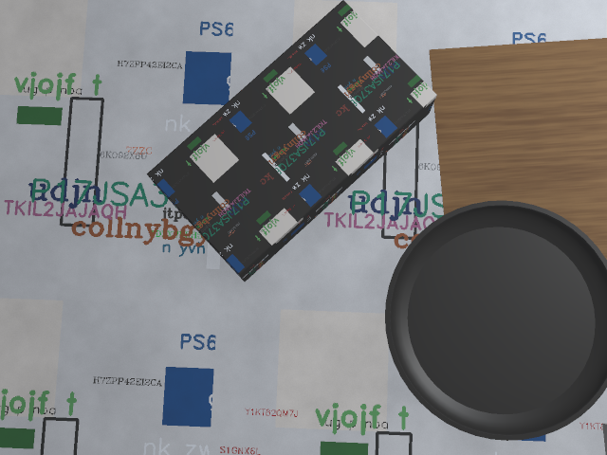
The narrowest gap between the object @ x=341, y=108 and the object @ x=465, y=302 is 77 mm.
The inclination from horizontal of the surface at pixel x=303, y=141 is 0°.
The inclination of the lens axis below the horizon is 81°.
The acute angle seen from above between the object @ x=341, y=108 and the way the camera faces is 52°.
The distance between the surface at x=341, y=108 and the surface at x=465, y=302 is 208 mm.
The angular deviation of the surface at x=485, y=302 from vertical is 90°.
